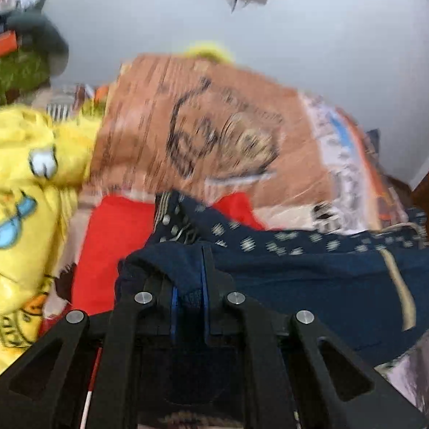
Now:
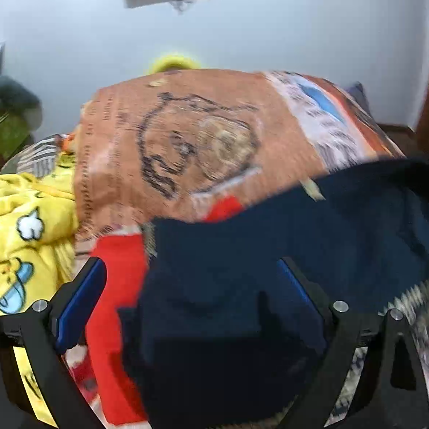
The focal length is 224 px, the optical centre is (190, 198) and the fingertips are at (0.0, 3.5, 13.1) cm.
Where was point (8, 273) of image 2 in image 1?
[6, 204]
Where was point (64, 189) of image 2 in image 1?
[84, 137]
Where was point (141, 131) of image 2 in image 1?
[177, 106]
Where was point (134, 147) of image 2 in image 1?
[167, 118]
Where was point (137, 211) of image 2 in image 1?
[150, 179]
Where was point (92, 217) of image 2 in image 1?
[104, 173]
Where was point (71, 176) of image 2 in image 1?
[98, 127]
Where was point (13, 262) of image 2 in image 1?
[16, 194]
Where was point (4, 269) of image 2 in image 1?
[2, 199]
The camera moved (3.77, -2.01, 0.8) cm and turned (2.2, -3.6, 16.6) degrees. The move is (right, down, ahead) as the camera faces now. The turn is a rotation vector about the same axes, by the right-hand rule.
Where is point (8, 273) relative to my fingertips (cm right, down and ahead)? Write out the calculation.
Same point in image 1: (6, 204)
Lens distortion: too large to triangulate
Depth: about 18.7 cm
Right of the camera: about -21.5 cm
Down from the camera: about 8.8 cm
From the fingertips = (right, down, depth) - fingertips = (-21.5, 8.8, 18.7) - (0.0, 3.5, 13.1) = (-21.5, 5.3, 5.6) cm
Is that point where the fingertips would close? no
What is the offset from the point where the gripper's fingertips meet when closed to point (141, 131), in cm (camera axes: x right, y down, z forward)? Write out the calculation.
Same point in image 1: (177, 106)
Lens distortion: small
With the camera's turn undone = (177, 106) rotated by (-2.2, 3.6, -16.6) degrees = (167, 122)
Parallax in x = 167 - 141 = 26 px
Pixels from centre = 167 - 190 = -23 px
Depth = (focal length * move right - pixels from centre * move ahead) / parallax = (224 * 3.77 - (-23) * 0.8) / 26 = (844.48 - (-18.4)) / 26 = 862.88 / 26 = 33.2 cm
Right of the camera: about -7.7 cm
Down from the camera: about -10.5 cm
From the fingertips = (right, down, depth) - fingertips = (-7.7, -10.5, 33.2) - (0.0, 3.5, 13.1) = (-7.7, -14.0, 20.1) cm
Is that point where the fingertips would close? no
